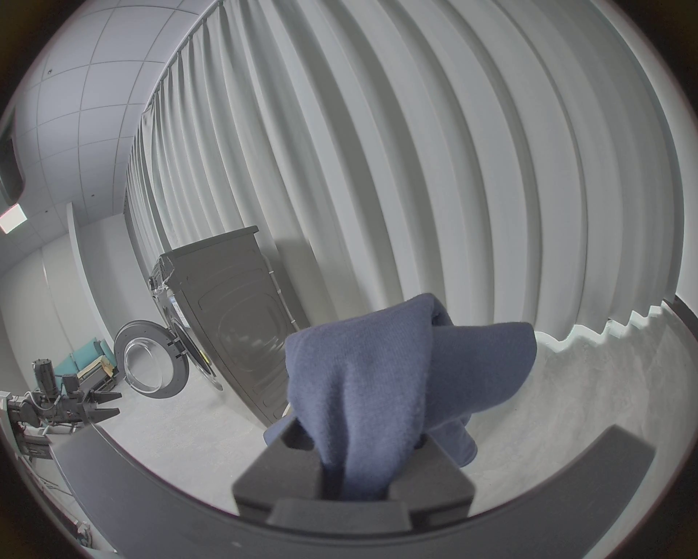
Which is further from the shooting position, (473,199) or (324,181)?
(324,181)

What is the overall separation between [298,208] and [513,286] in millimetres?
917

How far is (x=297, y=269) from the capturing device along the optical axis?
3.113 ft

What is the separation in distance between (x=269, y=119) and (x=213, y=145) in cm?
56.3

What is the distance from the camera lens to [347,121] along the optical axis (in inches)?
23.29

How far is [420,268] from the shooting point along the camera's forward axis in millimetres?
672

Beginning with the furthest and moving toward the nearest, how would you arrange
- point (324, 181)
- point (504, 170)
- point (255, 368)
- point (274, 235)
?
point (274, 235), point (324, 181), point (255, 368), point (504, 170)

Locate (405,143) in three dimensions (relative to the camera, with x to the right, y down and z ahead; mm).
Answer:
(196, -469, 556)

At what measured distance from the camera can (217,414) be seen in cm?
81.7

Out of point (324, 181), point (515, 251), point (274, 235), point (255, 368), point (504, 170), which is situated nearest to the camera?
point (504, 170)

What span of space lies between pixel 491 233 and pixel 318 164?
0.749m

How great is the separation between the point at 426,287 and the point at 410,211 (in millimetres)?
293

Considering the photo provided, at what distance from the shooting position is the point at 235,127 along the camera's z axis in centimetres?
78.2

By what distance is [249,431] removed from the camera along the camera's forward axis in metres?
0.690

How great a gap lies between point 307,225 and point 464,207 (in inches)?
23.91

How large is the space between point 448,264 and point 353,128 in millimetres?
639

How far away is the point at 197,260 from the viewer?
1.679 feet

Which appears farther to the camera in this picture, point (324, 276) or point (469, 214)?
point (324, 276)

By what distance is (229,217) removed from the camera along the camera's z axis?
1.021m

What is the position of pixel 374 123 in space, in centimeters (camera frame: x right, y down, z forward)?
(8.4, -51.6, 51.5)

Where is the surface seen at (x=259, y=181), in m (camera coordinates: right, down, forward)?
(-0.441, -0.476, 0.810)

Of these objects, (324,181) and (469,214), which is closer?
(469,214)

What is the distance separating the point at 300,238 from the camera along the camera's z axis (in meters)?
0.921
